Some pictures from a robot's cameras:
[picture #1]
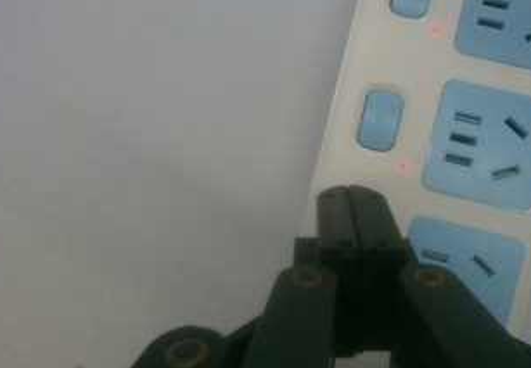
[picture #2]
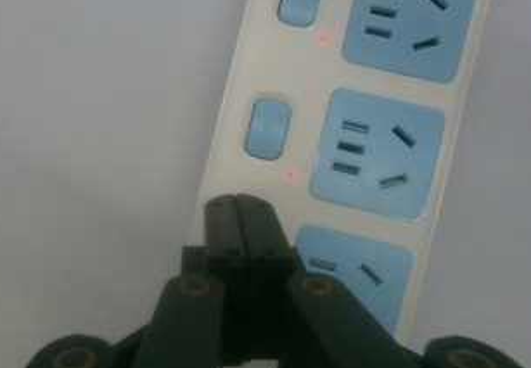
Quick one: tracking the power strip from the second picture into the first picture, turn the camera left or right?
right
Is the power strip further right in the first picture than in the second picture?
yes
